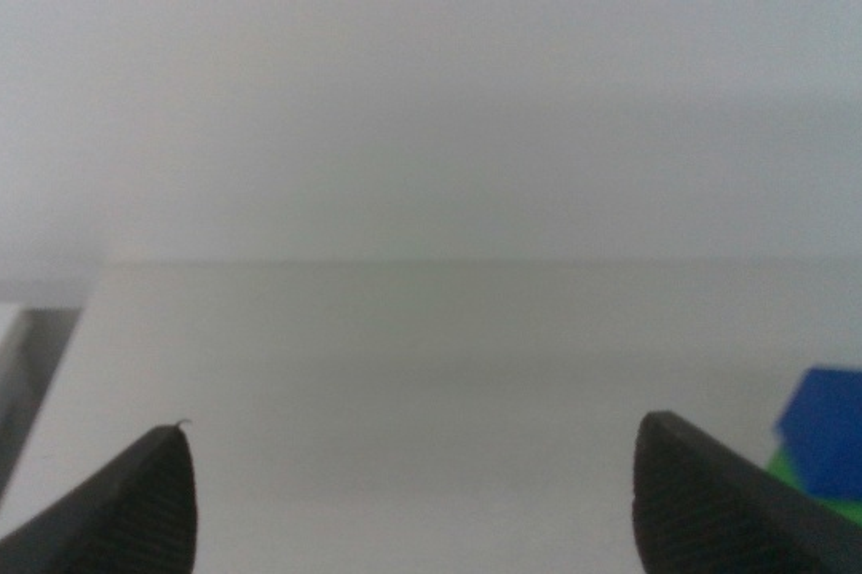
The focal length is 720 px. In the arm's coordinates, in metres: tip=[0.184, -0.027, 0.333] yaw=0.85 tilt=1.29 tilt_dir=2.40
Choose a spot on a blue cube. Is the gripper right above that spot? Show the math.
Blue cube: at (842, 431)
Where the gripper would land: below the image
Gap right in the image: about 0.237 m
Gap up in the image: about 0.164 m
Image right, in the arm's axes = (cos(yaw), sin(yaw)) = (cos(0.85), sin(0.85)) = (0.660, 0.751)
Image up, in the arm's axes = (-sin(yaw), cos(yaw)) = (-0.751, 0.660)
Move = gap right * image right + gap up * image up = 0.237 * (0.660, 0.751) + 0.164 * (-0.751, 0.660) = (0.033, 0.286) m
New position = tip + move = (0.184, -0.027) + (0.033, 0.286) = (0.217, 0.259) m
Length of the move = sqrt(0.033^2 + 0.286^2) = 0.288 m
Lined up (within 0.02 m)? 0.288 >= 0.02, so no
